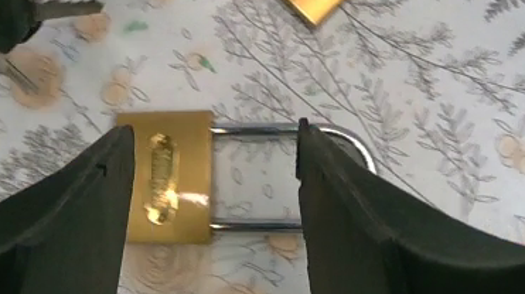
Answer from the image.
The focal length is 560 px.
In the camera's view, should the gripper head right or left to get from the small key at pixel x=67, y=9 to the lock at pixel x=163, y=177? Right
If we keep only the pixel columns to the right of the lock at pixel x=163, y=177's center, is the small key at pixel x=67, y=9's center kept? No
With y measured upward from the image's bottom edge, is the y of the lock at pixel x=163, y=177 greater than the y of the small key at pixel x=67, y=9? No
